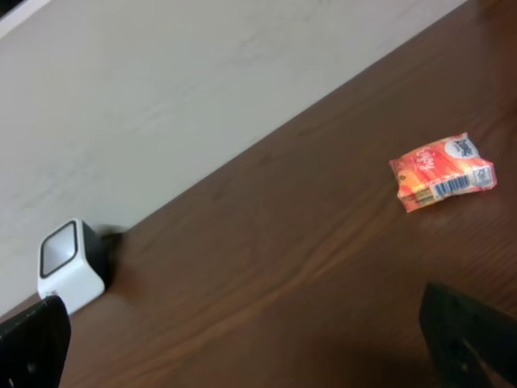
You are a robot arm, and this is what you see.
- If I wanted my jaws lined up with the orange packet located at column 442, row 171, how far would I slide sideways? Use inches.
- I'd say 7 inches right.
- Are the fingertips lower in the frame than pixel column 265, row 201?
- Yes.
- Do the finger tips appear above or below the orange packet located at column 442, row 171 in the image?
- The finger tips appear below the orange packet located at column 442, row 171 in the image.
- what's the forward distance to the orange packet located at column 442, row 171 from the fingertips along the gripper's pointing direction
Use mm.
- The orange packet located at column 442, row 171: 202 millimetres.
